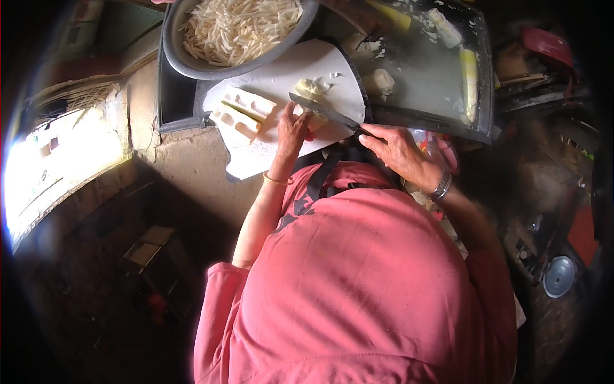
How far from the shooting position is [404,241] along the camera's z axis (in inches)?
6.52

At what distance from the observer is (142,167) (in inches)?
55.08

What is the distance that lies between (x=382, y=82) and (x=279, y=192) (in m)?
0.399

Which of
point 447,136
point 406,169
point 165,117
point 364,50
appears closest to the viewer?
point 406,169

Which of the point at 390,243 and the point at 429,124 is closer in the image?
the point at 390,243

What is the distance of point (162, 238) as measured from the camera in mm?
1369

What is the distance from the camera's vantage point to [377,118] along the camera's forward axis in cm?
44.2

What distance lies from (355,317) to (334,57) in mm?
505

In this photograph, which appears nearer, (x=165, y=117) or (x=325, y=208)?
(x=325, y=208)

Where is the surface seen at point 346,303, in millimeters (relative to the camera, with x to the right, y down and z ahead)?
(29, 87, 138)

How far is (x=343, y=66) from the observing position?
395 millimetres

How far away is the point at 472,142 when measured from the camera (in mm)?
834

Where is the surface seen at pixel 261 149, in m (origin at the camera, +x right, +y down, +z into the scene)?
(-0.122, -0.114, 0.469)

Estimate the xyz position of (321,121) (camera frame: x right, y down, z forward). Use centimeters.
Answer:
(2.5, -15.9, 40.6)

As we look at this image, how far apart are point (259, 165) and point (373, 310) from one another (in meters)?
0.433

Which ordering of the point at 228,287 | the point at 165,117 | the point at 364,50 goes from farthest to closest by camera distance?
the point at 165,117, the point at 364,50, the point at 228,287

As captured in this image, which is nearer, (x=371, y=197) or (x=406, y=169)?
(x=371, y=197)

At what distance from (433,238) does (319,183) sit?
0.646 feet

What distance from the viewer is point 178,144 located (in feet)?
4.181

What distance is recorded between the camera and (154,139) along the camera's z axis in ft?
4.156

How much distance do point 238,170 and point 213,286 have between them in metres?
0.326

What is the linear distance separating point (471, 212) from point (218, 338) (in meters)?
0.405

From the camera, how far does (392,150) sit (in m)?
0.303
